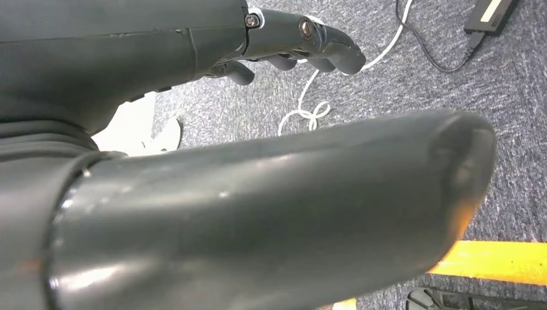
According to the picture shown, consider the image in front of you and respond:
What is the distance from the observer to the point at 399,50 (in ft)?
1.881

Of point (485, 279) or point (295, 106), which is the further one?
point (295, 106)

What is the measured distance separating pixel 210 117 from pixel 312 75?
0.416 m

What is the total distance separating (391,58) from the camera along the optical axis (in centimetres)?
58.1

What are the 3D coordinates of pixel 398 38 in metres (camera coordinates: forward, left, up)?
(0.579, -0.260, 0.247)

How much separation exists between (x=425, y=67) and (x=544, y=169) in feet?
0.828

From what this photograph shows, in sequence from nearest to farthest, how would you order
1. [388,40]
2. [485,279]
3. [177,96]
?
[485,279]
[388,40]
[177,96]

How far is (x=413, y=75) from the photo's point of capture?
546mm

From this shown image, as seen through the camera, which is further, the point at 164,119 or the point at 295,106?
the point at 164,119

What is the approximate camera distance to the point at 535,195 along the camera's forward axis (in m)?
0.404

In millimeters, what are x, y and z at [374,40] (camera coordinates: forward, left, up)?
(614, -223, 257)

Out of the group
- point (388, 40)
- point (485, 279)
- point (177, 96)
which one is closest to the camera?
point (485, 279)

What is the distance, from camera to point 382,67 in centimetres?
59.0

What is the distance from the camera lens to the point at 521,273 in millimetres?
403

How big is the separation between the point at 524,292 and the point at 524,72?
1.092ft

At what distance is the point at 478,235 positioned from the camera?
44.0 centimetres

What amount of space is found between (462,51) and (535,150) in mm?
204

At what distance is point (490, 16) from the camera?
46.4cm

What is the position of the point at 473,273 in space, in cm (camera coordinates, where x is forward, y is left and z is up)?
(43.7, -31.7, -18.4)

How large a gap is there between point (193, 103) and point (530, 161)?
0.973 meters

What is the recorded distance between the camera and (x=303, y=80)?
2.391ft

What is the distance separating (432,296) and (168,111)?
1.095 m

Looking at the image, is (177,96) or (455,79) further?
(177,96)
